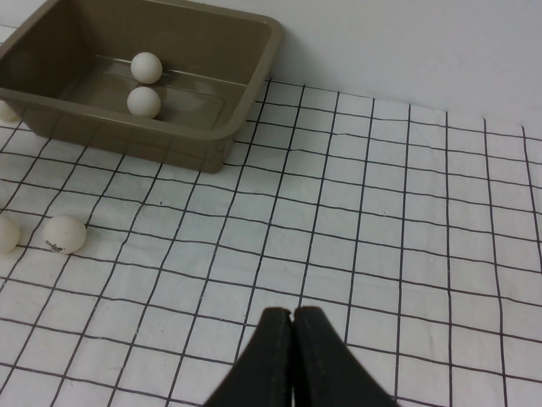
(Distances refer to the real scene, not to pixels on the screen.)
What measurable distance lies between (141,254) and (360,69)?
36.4 centimetres

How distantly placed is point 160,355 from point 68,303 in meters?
0.11

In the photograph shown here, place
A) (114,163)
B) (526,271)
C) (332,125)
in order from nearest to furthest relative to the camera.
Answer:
(526,271)
(114,163)
(332,125)

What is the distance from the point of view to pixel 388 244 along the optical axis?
21.28 inches

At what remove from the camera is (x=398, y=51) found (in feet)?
2.07

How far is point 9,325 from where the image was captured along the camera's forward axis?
0.48 metres

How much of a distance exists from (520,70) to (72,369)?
22.72 inches

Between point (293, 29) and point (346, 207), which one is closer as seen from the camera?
point (346, 207)

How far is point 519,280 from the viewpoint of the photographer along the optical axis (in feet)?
1.69

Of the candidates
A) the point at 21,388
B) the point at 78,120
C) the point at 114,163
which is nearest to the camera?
the point at 21,388

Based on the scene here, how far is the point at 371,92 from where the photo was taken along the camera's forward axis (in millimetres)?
688

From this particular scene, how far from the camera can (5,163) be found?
0.60 metres

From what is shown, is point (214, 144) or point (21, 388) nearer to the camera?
point (21, 388)

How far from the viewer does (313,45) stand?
0.66m

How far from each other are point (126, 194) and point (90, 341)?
0.17 metres

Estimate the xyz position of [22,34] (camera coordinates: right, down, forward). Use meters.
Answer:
(-0.294, -0.201, 0.618)

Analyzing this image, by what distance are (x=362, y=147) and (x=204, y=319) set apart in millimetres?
292

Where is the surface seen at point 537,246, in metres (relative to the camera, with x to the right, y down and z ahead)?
(0.283, 0.045, 0.543)

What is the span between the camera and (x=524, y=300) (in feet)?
1.65

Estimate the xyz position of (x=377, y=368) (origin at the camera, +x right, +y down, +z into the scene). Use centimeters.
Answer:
(9.5, 14.8, 45.5)

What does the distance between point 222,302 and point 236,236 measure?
0.08m

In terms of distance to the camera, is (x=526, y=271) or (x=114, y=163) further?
(x=114, y=163)

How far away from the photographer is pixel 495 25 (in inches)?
22.56
